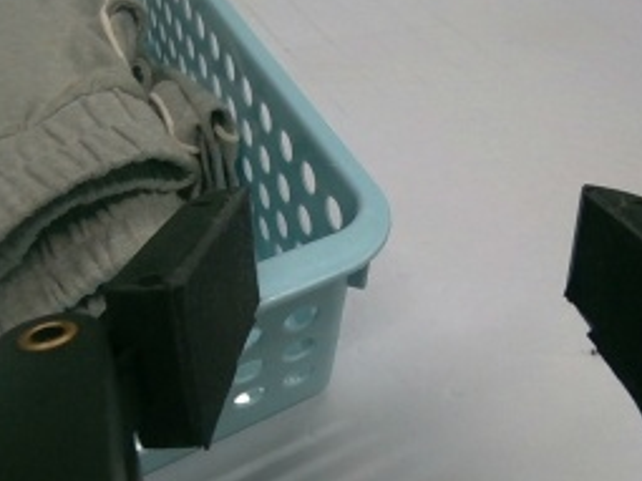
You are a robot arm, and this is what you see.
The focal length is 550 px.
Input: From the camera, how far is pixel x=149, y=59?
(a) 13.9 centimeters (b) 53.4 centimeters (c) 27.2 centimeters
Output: c
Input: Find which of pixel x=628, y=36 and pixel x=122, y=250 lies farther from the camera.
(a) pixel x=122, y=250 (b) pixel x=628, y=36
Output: b
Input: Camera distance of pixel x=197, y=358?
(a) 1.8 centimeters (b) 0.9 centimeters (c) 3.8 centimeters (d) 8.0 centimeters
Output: d
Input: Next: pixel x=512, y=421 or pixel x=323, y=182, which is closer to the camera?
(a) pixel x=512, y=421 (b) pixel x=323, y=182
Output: b
